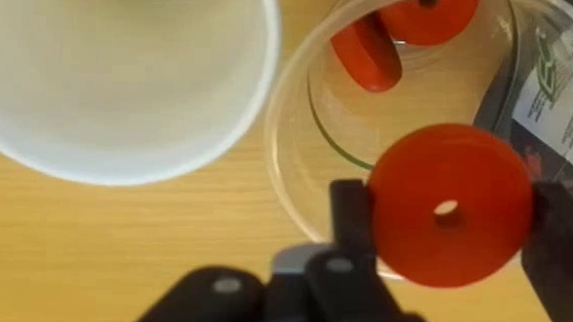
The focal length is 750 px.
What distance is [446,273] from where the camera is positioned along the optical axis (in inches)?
6.47

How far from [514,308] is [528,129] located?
149 mm

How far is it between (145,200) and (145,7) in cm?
10.3

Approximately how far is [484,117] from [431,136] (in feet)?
0.437

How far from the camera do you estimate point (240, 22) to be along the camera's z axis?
0.240 metres

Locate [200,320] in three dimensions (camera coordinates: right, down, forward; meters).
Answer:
(-0.012, 0.023, 0.110)

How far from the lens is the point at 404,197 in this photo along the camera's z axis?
16.1 cm

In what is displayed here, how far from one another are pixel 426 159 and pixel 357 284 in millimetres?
47

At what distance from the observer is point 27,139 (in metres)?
0.206

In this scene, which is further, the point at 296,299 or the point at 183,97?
the point at 183,97

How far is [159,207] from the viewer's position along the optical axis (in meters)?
0.352

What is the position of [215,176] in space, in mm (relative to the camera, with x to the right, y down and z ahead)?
(-32, 7, 340)

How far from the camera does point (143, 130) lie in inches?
8.78

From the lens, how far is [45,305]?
0.389 meters

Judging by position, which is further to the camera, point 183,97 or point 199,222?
point 199,222

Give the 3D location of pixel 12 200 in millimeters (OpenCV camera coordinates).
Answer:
(-125, 18, 351)

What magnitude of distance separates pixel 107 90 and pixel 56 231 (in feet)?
0.482

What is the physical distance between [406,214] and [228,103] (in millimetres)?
68

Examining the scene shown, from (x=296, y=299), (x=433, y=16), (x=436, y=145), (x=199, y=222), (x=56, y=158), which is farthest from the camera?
(x=199, y=222)

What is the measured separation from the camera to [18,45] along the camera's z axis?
0.716ft

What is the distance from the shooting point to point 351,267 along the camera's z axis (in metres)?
0.126

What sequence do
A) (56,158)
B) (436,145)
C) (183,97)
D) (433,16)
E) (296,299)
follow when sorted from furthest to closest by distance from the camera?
(433,16), (183,97), (56,158), (436,145), (296,299)

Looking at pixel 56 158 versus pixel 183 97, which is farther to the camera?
pixel 183 97
